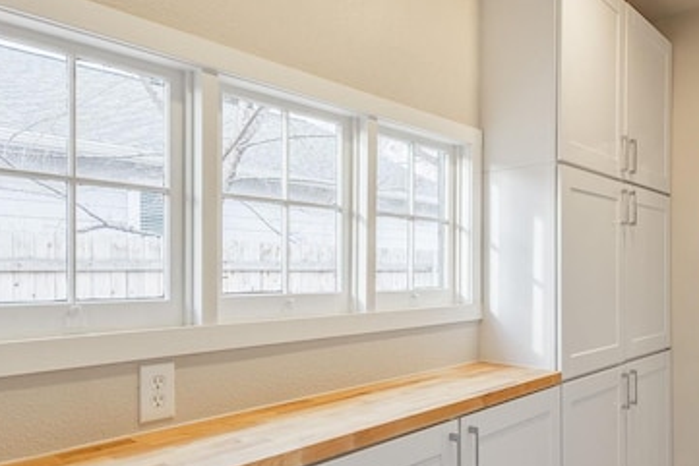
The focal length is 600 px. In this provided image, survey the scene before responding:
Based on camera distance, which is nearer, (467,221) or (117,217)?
(117,217)

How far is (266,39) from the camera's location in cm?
167

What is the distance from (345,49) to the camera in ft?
6.17

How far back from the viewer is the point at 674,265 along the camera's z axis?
9.58 ft

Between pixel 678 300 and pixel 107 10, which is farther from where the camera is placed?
pixel 678 300

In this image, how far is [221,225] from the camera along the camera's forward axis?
1.55 meters

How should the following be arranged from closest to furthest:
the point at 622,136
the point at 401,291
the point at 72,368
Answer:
the point at 72,368 < the point at 401,291 < the point at 622,136

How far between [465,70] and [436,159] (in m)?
0.36

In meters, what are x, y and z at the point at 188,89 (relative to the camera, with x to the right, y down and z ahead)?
(-0.39, -0.35, 1.54)

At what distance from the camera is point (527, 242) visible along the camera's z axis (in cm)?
218

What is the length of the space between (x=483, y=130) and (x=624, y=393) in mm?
1226

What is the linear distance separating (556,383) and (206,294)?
123cm

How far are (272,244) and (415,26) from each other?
0.96 m

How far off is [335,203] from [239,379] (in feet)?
2.09

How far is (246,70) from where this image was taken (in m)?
1.59

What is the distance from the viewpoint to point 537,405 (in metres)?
1.90

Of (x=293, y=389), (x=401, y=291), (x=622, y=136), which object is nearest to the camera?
(x=293, y=389)

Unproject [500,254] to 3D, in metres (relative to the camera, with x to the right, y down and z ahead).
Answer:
(0.58, 0.08, 2.28)

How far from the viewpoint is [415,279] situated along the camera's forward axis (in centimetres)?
215

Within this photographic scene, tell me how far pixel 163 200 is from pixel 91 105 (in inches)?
10.1

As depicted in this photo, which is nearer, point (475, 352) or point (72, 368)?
point (72, 368)

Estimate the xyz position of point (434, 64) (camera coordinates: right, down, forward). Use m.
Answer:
(0.31, -0.60, 2.19)

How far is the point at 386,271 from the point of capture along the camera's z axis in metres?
2.05
